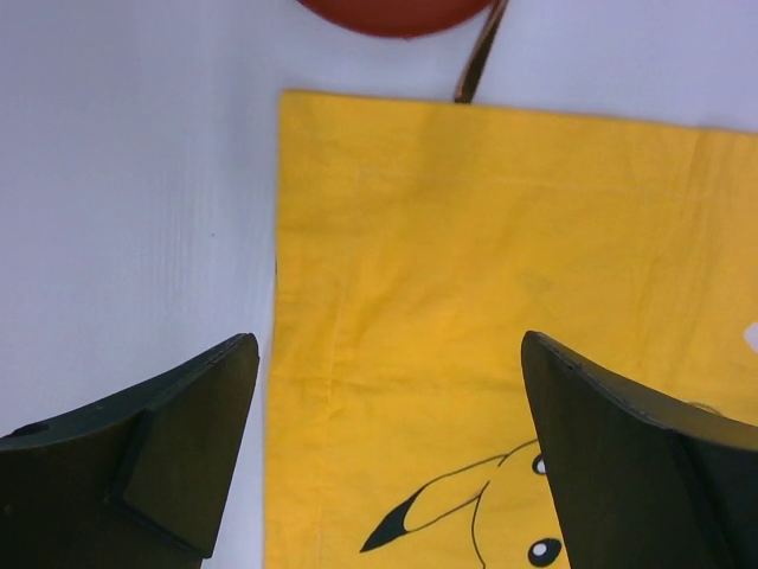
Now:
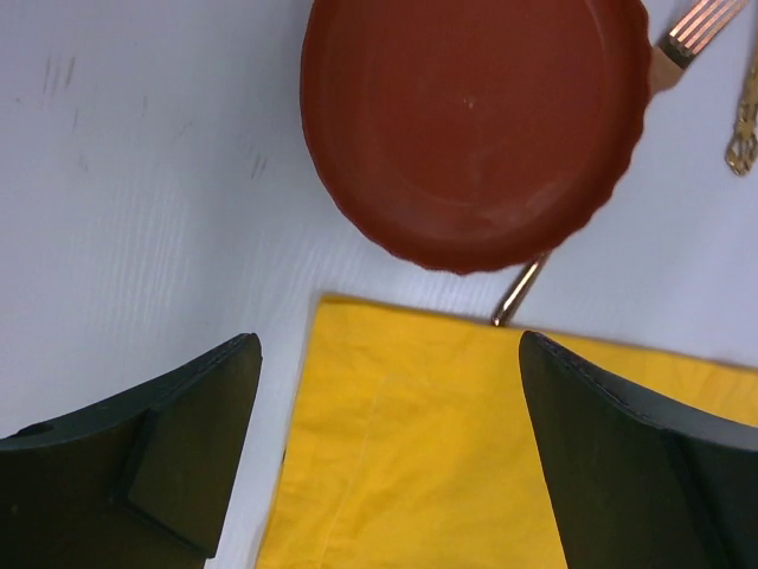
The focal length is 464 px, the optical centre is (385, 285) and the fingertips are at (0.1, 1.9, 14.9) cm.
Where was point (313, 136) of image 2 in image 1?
out of view
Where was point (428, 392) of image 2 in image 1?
[404, 183]
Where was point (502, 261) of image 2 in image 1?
[453, 19]
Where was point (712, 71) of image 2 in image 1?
out of view
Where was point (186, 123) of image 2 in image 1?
out of view
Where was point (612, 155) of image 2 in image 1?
out of view
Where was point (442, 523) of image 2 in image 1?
[445, 330]
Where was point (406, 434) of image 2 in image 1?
[390, 230]
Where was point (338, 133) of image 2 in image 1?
out of view
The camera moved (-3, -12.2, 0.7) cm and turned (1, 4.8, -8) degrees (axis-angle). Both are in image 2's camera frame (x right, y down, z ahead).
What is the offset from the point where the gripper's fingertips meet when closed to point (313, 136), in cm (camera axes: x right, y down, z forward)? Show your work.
Match in image 1: out of view, so can't triangulate
Estimated depth ≈ 21.9 cm
Right of the camera = (x − centre x) × depth ÷ focal length = (313 − 385) × 21.9 ÷ 464 = -3.4 cm
Down from the camera = (y − centre y) × depth ÷ focal length = (136 − 285) × 21.9 ÷ 464 = -7.0 cm
Offset = (right, down, depth) − fingertips = (-3.4, -7.0, 21.9) − (0.1, 1.9, 14.9) = (-3.5, -8.9, 7.0) cm
Between the fingers? no
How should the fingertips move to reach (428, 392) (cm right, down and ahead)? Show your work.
Match in image 1: (404, 183)
Lens distortion: small
With the camera's turn undone = (404, 183) rotated by (-1, -4.8, 8) degrees = (379, 192)
Parallax in y = 192 − 392 = -200 px
Pixels from centre = 192 − 285 = -93 px
Depth = (focal length × move down − pixels from centre × move ahead) ÷ parallax = (464 × (-12.2) − (-93) × 0.7) ÷ (-200) = (-5660.8 − (-65.1)) ÷ (-200) = -5595.7 ÷ (-200) = 28.0 cm
Right of the camera = (x − centre x) × depth ÷ focal length = (428 − 385) × 28.0 ÷ 464 = 2.6 cm
Down from the camera = (y − centre y) × depth ÷ focal length = (392 − 285) × 28.0 ÷ 464 = 6.5 cm
Offset = (right, down, depth) − fingertips = (2.6, 6.5, 28.0) − (0.1, 1.9, 14.9) = (2.5, 4.6, 13.1) cm
Between the fingers? no
